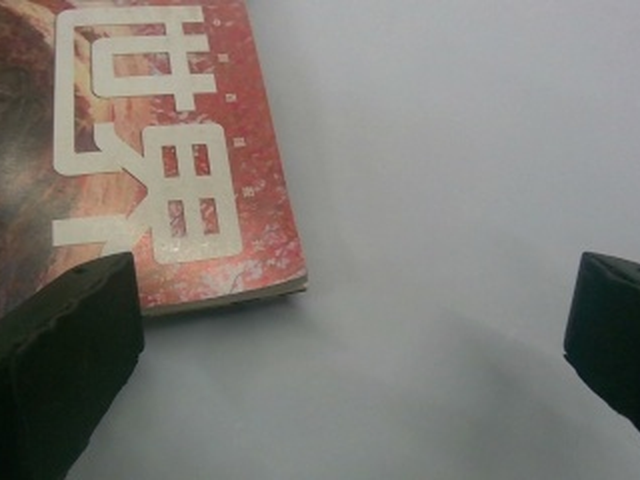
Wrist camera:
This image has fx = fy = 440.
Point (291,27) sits 16.9 centimeters from the camera.
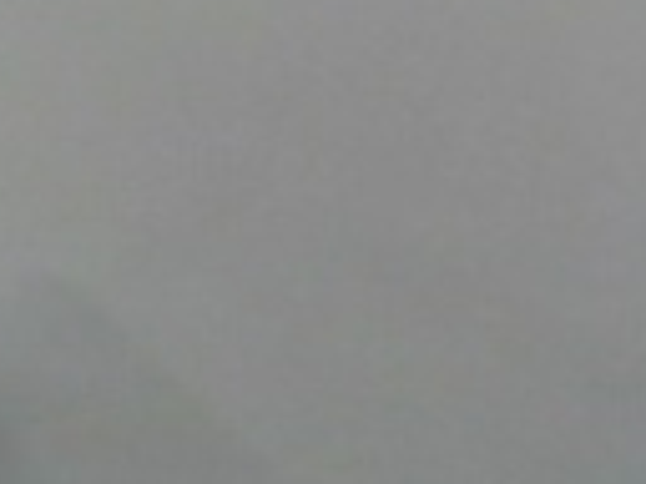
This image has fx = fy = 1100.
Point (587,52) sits 11.5 centimeters from the camera.
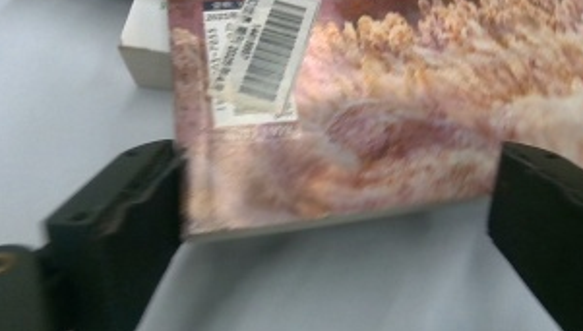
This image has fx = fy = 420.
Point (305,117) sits 10.2 centimeters from the camera.
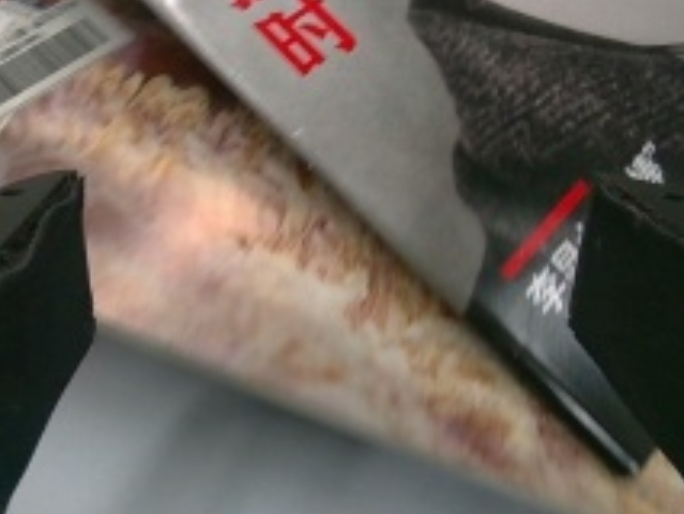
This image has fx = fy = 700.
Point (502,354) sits 13.4 centimeters from the camera.
